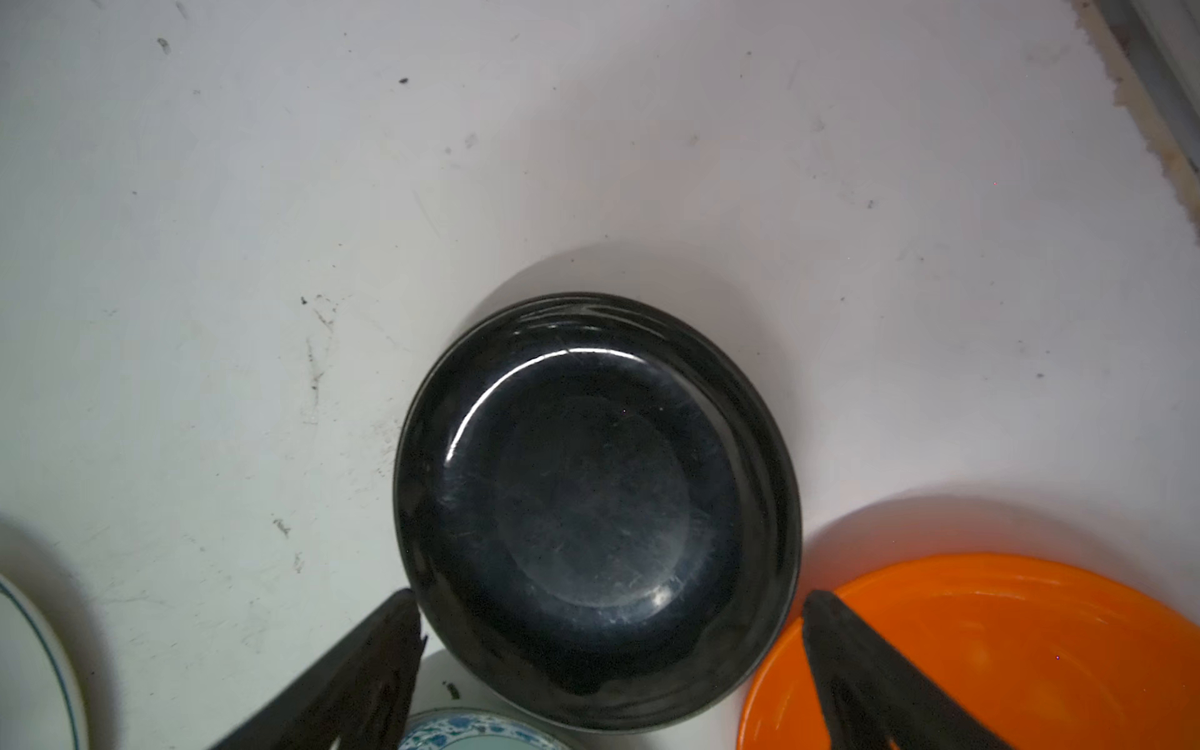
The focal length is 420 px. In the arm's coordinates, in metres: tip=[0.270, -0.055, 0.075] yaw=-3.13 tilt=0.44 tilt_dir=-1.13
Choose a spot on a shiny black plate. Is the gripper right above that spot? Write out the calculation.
Shiny black plate: pixel (584, 493)
Spot straight below the gripper: (640, 502)
Error right in the picture ≈ -0.022 m
Error up in the picture ≈ 0.001 m
Picture right, in the arm's axes = (cos(yaw), sin(yaw)) = (cos(-3.13), sin(-3.13)) = (-1.000, -0.012)
Picture up, in the arm's axes = (-sin(yaw), cos(yaw)) = (0.012, -1.000)
Move = error right * picture right + error up * picture up = -0.022 * (-1.000, -0.012) + 0.001 * (0.012, -1.000) = (0.022, -0.001) m
Goal = tip + move = (0.270, -0.055) + (0.022, -0.001) = (0.292, -0.056) m
Length of the move = sqrt(0.022^2 + (-0.001)^2) = 0.022 m
Lined up (within 0.02 m)? 0.022 >= 0.02, so no
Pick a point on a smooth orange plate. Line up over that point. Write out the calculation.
Smooth orange plate: pixel (974, 650)
Spot straight below the gripper: (640, 502)
Error right in the picture ≈ 0.111 m
Error up in the picture ≈ -0.035 m
Picture right, in the arm's axes = (cos(yaw), sin(yaw)) = (cos(-3.13), sin(-3.13)) = (-1.000, -0.012)
Picture up, in the arm's axes = (-sin(yaw), cos(yaw)) = (0.012, -1.000)
Move = error right * picture right + error up * picture up = 0.111 * (-1.000, -0.012) + (-0.035) * (0.012, -1.000) = (-0.111, 0.034) m
Goal = tip + move = (0.270, -0.055) + (-0.111, 0.034) = (0.159, -0.021) m
Length of the move = sqrt((-0.111)^2 + 0.034^2) = 0.116 m
Lined up already (within 0.02 m)? 0.116 >= 0.02, so no
